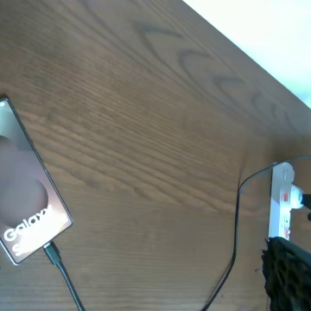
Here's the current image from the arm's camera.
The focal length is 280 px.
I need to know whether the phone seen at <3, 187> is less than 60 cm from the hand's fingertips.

yes

